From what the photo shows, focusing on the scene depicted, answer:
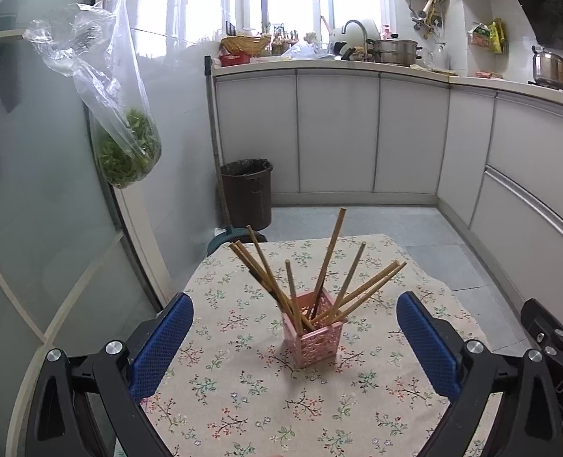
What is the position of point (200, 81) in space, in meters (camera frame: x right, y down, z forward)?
(-0.359, -0.634, 0.913)

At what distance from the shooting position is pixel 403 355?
1.122ft

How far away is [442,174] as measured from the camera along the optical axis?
116.6 centimetres

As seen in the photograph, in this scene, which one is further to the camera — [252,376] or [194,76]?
[194,76]

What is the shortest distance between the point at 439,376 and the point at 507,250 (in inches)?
38.96

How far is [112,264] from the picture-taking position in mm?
372

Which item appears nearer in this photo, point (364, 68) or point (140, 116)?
point (140, 116)

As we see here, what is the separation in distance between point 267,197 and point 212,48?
821mm

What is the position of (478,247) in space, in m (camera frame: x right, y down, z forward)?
(0.896, 0.089, 0.884)

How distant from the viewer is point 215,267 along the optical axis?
1.908 ft

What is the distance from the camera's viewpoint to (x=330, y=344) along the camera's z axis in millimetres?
341

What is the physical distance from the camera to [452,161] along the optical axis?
3.428 ft

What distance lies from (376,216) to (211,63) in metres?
1.053

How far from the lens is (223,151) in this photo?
1248 millimetres

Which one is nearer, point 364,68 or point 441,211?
point 364,68

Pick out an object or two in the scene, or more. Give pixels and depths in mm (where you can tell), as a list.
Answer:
- holder (314, 333): 302 mm
- chopsticks (329, 260)
- bin (246, 192): 1073 mm
- tablecloth (256, 402): 303 mm

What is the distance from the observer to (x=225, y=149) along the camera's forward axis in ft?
4.082

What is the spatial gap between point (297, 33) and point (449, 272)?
1740 mm
